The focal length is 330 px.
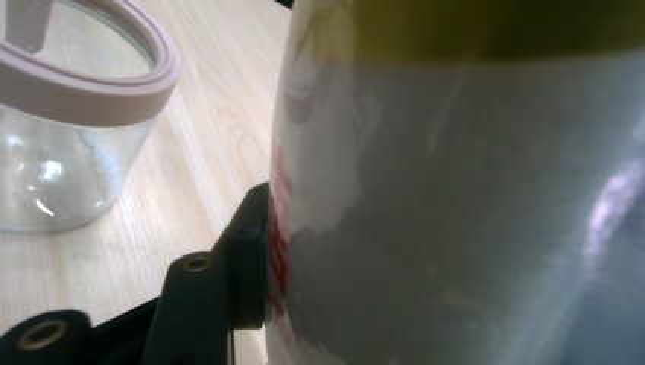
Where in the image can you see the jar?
[69,143]

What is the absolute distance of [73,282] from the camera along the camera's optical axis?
150mm

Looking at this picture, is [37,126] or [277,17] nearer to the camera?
[37,126]

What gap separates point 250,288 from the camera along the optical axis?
7.4cm

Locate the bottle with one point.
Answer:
(457,189)

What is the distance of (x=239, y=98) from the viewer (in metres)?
0.328

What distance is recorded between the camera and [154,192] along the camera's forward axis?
0.204 metres

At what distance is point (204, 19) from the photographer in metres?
0.377

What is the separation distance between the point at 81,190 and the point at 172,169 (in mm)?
65

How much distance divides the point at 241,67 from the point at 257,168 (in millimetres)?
147

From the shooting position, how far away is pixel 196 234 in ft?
0.673

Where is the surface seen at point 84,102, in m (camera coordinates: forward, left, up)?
(0.105, 0.076, 0.026)

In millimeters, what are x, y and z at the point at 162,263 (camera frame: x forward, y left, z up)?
(180, 87, -44)

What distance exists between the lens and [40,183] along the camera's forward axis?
15.9 cm

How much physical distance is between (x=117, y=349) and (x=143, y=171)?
17.0cm

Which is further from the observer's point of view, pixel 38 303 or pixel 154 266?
pixel 154 266

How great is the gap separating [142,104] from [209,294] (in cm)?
8.9

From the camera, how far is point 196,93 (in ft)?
0.951

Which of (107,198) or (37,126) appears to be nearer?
(37,126)
